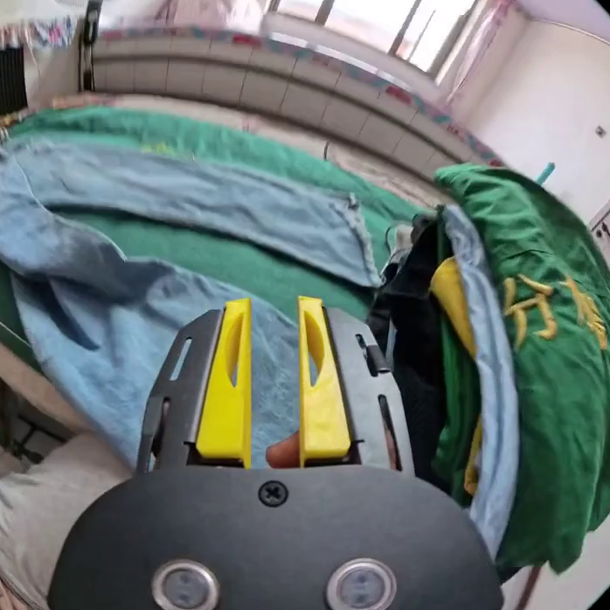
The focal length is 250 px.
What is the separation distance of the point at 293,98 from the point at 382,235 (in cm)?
146.1

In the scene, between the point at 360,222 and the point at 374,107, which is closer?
the point at 360,222

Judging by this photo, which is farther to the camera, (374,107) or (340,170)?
(374,107)

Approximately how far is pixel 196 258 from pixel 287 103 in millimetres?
1678

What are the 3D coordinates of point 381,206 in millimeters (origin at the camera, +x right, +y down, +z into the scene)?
(279, -351, 837)

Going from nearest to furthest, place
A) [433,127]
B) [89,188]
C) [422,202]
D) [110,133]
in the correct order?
[89,188]
[110,133]
[422,202]
[433,127]

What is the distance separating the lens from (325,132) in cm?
162.8

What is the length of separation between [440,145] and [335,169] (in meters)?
1.50

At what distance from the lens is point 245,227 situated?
54.4 centimetres

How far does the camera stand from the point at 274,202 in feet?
2.06

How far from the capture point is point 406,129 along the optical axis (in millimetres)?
1572

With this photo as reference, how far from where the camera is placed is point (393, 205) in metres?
0.87

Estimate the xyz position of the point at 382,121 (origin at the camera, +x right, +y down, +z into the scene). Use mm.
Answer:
(609, -1368, 1540)

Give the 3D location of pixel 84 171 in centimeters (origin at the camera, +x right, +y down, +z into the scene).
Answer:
(-61.1, -38.5, 46.4)

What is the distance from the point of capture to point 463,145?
1.60 m

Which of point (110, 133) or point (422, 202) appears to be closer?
point (110, 133)

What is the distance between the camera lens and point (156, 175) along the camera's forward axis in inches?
21.29

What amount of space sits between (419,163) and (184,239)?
2.09 meters

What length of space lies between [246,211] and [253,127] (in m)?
0.69

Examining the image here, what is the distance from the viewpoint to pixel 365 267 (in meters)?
0.63

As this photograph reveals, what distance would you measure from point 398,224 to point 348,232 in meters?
0.26

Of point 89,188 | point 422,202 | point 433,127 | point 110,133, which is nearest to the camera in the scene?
point 89,188

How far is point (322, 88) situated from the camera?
1.36m
